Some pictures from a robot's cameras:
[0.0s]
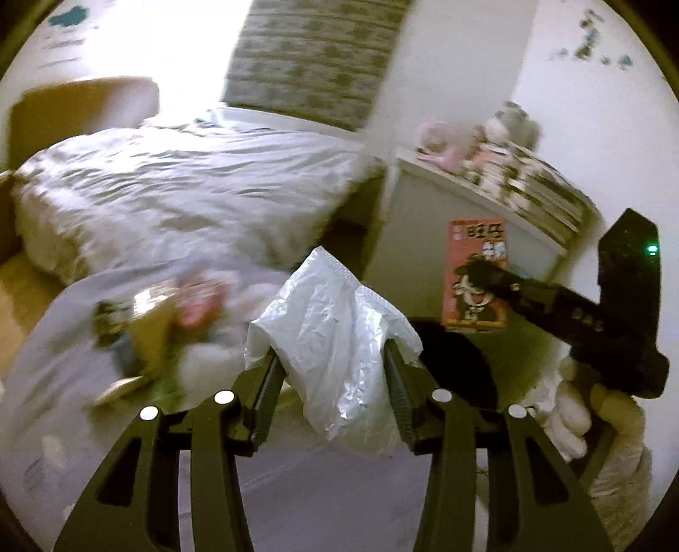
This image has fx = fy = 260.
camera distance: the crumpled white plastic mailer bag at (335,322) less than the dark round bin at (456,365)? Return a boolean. True
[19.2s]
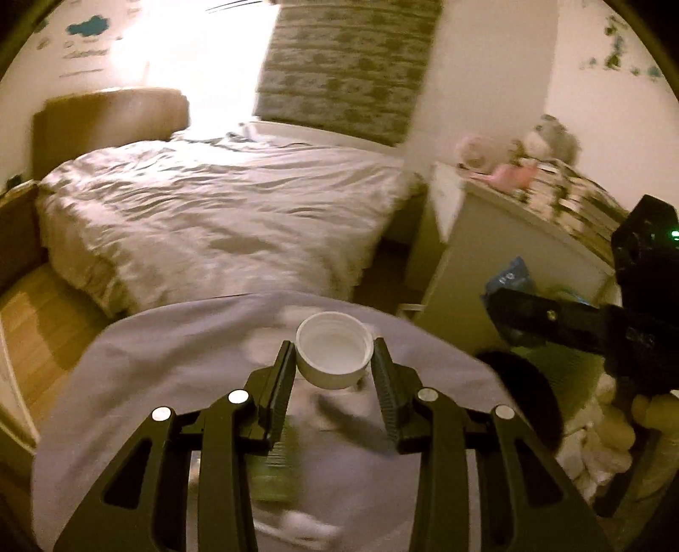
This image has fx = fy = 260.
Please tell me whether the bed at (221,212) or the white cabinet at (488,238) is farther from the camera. The bed
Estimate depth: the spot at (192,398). 21.0 centimeters
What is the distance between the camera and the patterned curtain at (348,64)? 136.6 centimeters
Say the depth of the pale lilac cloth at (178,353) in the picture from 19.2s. 24.1 centimeters
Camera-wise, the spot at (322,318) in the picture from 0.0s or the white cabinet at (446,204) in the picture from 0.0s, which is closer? The spot at (322,318) in the picture from 0.0s
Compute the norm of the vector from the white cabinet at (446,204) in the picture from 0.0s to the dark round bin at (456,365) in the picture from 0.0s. 40.3 centimeters
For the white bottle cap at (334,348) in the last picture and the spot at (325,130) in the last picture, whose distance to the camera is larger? The spot at (325,130) in the last picture
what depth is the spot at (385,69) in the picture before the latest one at 130.3 centimeters
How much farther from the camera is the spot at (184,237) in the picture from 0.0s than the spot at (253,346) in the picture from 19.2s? 26.1 centimeters
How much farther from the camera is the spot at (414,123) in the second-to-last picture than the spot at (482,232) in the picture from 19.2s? 87.5 centimeters
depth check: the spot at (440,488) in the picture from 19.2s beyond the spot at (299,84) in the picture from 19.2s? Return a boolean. False
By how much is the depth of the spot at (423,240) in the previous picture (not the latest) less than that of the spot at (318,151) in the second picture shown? 91.9 centimeters
